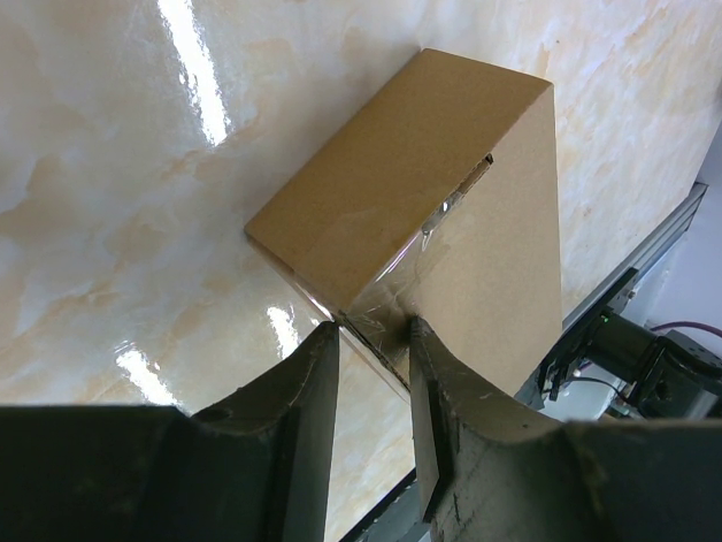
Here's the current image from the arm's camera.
Depth of the surface at (154, 159) from the viewer? Give it in inches. 4.5
Is it the surface at (629, 132) or the surface at (150, 267) that's closer to the camera? surface at (150, 267)
What's the camera depth reading for the surface at (359, 165)? Give it in inches. 5.4
Please report the distance between the lens and the surface at (382, 364). Give it in inches. 5.5
Depth estimate for the surface at (244, 78), please. Give it in inches. 4.8
Estimate the camera's range to the surface at (562, 56). Give it in inches. 8.8
From the surface at (562, 56), how far is the surface at (629, 132)? Give it in inches. 6.0
